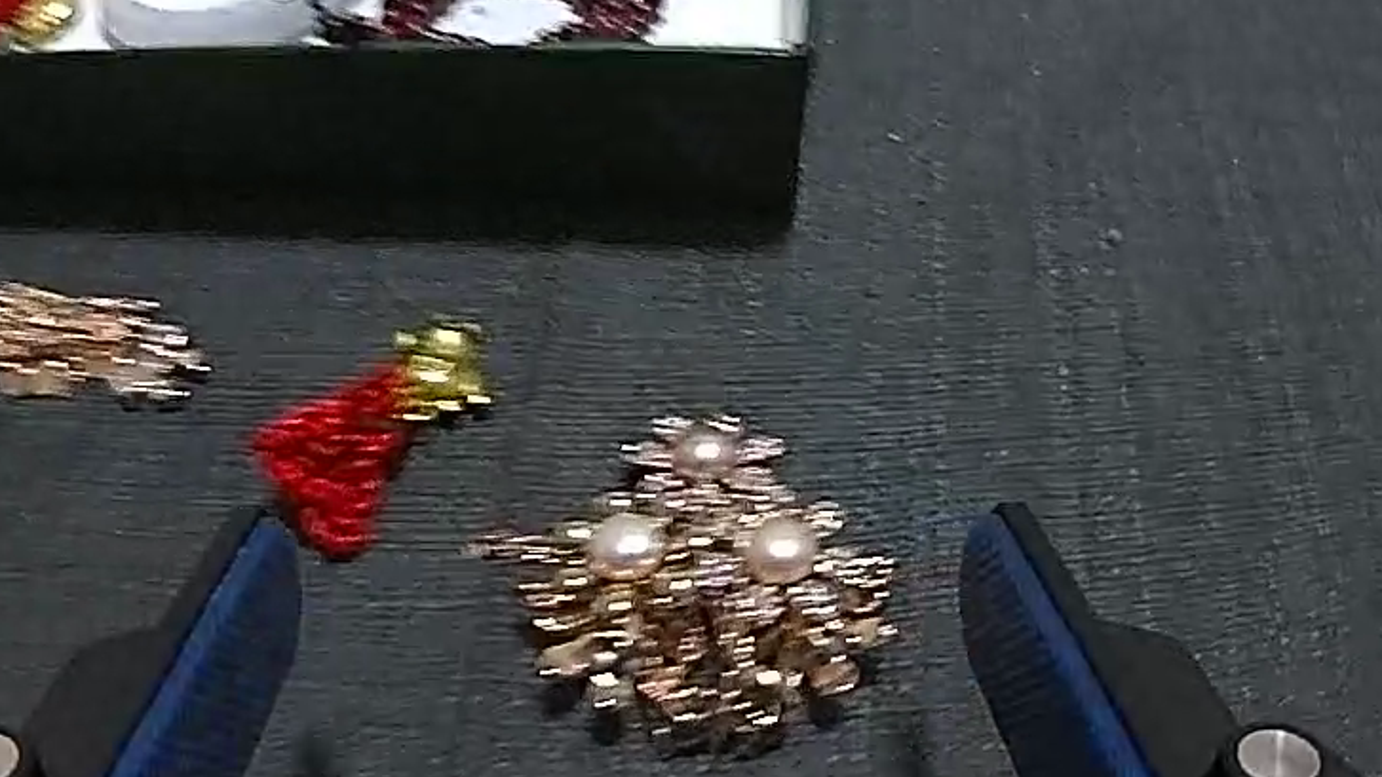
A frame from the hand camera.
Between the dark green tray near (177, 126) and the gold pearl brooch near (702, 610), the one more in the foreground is the gold pearl brooch.
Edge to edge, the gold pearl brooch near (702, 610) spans 4.2 centimeters.
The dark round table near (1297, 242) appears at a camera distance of 19.6 centimeters.
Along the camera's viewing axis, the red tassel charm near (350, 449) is 16.2 centimeters out.
